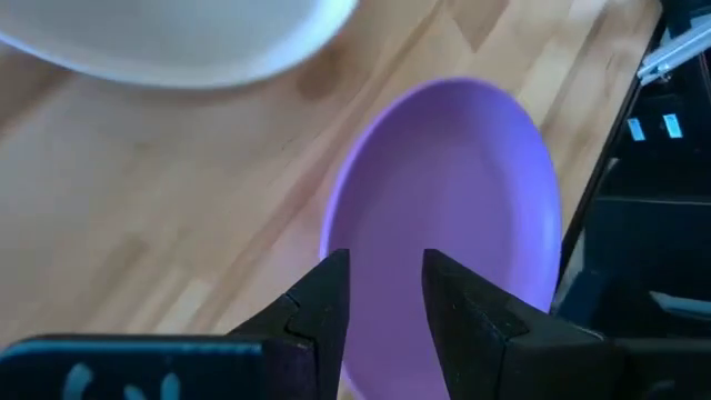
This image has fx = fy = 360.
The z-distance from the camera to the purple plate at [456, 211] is twenty-three centimetres.
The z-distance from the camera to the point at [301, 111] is seventeen centimetres.
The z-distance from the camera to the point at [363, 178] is eighteen centimetres.
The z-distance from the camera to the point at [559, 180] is thirty-one centimetres.
